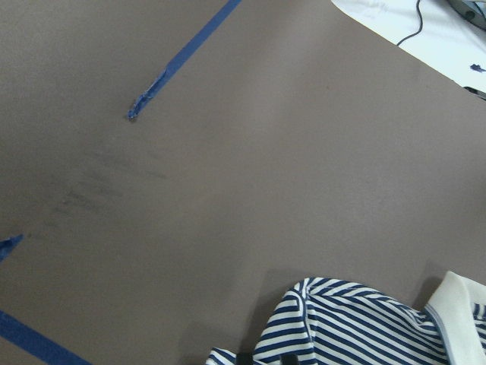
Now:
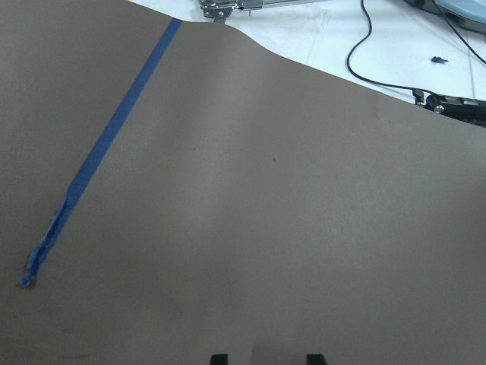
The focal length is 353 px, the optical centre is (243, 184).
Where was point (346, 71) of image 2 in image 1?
hidden
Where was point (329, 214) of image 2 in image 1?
[365, 138]
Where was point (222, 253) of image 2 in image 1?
[276, 140]
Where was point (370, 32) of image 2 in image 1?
[420, 30]
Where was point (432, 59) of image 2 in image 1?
[471, 66]
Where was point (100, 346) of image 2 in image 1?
[178, 173]
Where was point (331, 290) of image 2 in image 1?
[356, 190]
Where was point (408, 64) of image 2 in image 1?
[449, 65]
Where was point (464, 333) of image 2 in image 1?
[457, 251]
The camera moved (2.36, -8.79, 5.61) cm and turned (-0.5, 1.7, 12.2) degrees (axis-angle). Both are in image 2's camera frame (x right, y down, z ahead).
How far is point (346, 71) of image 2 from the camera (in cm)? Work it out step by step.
Match in image 1: hidden, so can't triangulate
Depth by eye ≈ 50.8 cm
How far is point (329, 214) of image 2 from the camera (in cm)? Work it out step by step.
Match in image 1: (365, 138)
Lens distortion: small
Corrected for the turn = (365, 138) rotated by (0.5, -1.7, -12.2) degrees = (341, 112)
Shift in y = 112 - 214 = -102 px
Pixels from centre = 112 - 184 = -72 px
Depth = (focal length * move down - pixels from centre * move ahead) / shift = (353 * (-8.79) - (-72) * 5.61) / (-102) = (-3102.87 - (-403.92)) / (-102) = -2698.95 / (-102) = 26.5 cm
